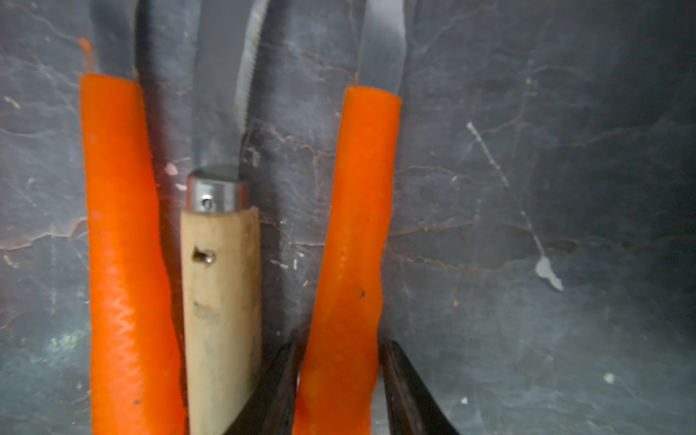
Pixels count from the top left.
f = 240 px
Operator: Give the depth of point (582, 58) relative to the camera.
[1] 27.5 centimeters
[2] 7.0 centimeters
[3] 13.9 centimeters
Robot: 2
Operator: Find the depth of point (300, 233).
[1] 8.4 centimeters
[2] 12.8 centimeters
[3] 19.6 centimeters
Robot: 1
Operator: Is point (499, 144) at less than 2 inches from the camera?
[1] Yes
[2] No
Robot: 2
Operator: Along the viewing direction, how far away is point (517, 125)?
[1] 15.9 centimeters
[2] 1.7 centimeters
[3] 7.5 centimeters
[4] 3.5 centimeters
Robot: 3
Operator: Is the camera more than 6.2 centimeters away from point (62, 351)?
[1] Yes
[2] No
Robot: 1
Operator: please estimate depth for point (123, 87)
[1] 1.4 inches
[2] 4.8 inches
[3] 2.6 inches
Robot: 3
